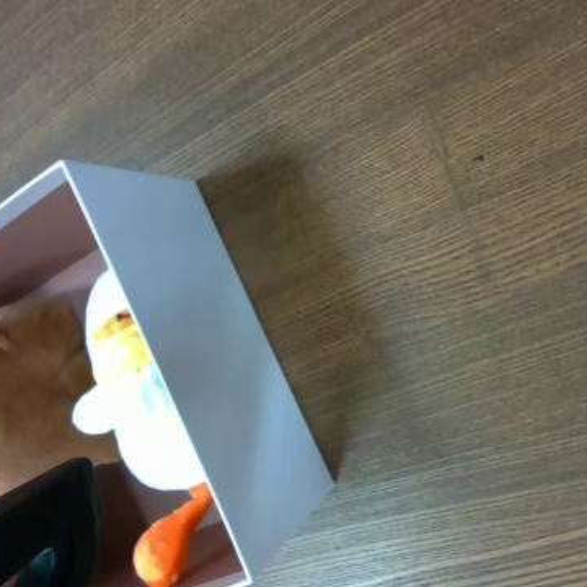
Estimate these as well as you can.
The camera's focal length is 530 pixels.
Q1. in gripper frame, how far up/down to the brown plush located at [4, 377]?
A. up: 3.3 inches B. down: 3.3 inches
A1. B

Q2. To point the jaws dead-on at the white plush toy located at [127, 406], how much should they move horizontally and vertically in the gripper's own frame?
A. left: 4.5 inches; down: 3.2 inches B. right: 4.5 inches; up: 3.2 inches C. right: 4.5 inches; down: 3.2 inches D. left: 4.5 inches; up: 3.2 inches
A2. A

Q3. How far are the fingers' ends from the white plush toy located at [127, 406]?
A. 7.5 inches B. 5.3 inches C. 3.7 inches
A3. A

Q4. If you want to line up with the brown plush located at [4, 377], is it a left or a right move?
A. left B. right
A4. A

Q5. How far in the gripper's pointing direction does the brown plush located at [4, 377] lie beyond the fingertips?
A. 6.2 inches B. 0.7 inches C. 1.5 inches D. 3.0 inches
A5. A

